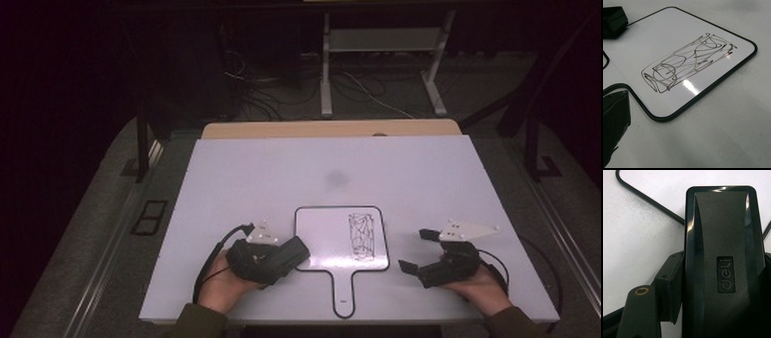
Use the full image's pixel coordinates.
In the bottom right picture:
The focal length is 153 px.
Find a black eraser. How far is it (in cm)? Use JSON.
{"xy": [724, 256], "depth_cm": 8.2}
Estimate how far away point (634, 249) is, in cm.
13.1
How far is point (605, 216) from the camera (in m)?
0.141
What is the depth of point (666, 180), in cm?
15.9
